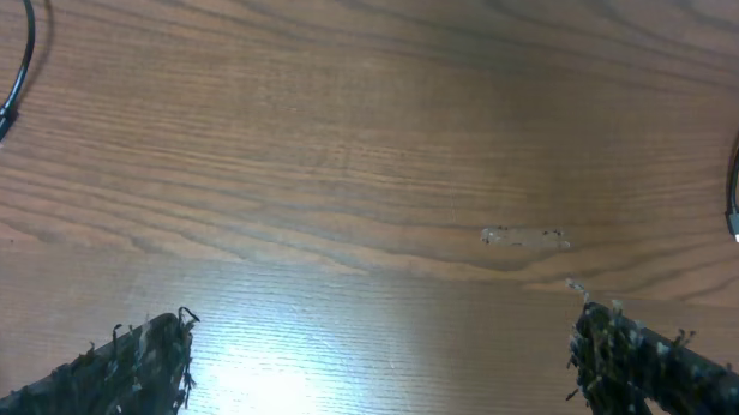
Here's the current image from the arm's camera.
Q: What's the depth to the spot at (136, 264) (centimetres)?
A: 34.0
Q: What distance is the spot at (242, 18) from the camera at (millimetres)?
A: 341
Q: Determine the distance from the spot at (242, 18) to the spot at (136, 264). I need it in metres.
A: 0.236
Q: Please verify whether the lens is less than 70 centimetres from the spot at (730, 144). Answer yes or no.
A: yes
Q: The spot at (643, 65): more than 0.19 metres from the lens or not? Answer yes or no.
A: yes
